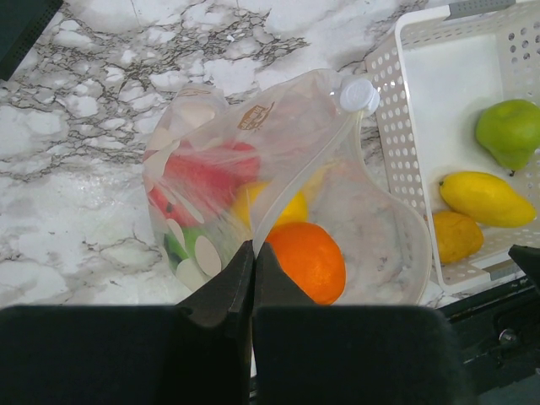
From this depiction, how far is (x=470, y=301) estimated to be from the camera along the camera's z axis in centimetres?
47.1

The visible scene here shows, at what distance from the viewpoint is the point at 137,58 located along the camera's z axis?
35.2 centimetres

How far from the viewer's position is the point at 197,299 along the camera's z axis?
0.083 m

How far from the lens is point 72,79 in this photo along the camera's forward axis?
34.2cm

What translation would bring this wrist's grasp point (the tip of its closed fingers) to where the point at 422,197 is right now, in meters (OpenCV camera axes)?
(0.165, -0.028, 0.200)

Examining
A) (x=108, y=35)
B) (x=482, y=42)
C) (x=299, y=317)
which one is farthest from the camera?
(x=482, y=42)

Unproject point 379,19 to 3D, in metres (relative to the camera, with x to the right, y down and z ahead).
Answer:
(0.131, -0.229, 0.401)

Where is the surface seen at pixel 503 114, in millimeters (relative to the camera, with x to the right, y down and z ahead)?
(277, -111, 392)

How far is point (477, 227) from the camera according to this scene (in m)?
0.404

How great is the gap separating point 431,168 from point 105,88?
0.403 metres

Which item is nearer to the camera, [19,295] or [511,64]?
[19,295]

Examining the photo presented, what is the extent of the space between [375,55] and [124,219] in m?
0.337

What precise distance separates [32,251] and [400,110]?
0.421m

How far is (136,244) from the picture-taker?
0.371m

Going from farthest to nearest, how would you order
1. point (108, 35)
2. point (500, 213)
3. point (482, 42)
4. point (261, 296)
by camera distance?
point (482, 42)
point (500, 213)
point (108, 35)
point (261, 296)

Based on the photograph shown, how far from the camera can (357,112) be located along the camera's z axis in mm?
139

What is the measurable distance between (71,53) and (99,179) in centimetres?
13.2

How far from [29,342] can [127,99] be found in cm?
37.3

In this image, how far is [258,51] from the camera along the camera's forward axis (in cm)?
37.7

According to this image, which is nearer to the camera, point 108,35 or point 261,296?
point 261,296

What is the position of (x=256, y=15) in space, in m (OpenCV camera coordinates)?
(-0.018, -0.217, 0.373)

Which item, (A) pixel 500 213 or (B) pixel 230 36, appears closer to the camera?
(B) pixel 230 36

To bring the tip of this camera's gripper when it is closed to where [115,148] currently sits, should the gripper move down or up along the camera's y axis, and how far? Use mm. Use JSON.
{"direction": "up", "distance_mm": 81}

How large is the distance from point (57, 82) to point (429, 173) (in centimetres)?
44.6

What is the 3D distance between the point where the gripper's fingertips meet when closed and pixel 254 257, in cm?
2.6

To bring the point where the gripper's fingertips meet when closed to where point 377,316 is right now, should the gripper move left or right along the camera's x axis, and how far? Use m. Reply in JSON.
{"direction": "right", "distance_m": 0.017}

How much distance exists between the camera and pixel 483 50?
1.409ft
